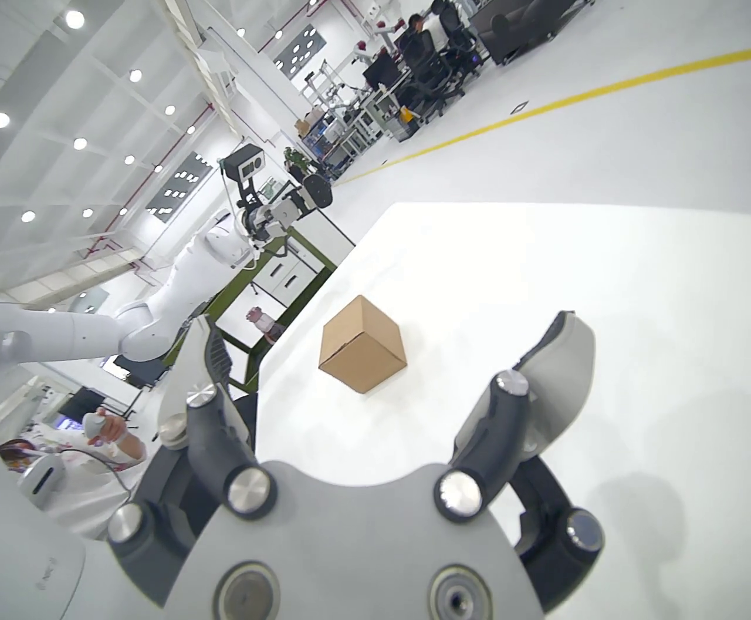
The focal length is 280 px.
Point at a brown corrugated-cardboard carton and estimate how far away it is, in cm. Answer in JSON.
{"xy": [361, 347], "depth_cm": 34.0}
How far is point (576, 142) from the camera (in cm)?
136.1
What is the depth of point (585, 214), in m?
0.289
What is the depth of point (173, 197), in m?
5.492
